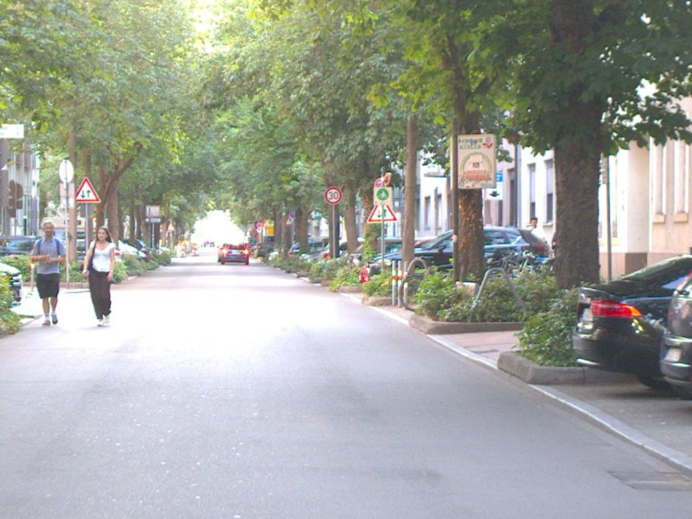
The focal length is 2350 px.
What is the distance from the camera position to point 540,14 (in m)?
26.8

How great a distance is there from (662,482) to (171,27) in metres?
52.6

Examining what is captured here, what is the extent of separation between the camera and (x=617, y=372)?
21.9 meters

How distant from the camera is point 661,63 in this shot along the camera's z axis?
2287cm

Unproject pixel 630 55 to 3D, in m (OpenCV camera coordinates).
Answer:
(2.75, -1.96, 22.83)

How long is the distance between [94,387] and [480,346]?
9.59 meters

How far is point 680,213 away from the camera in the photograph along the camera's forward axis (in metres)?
51.7

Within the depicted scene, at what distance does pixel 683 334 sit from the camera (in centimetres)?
2012

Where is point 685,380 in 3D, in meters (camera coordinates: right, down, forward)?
(2.85, 1.01, 19.87)

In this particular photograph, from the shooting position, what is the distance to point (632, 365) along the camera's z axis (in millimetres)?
21916

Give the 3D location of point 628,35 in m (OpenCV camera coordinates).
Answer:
(2.90, -2.30, 24.40)

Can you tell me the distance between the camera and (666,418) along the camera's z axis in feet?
67.4

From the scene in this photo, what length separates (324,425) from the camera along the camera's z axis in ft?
66.1

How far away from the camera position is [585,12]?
85.0ft

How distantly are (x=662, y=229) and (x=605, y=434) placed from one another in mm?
34092
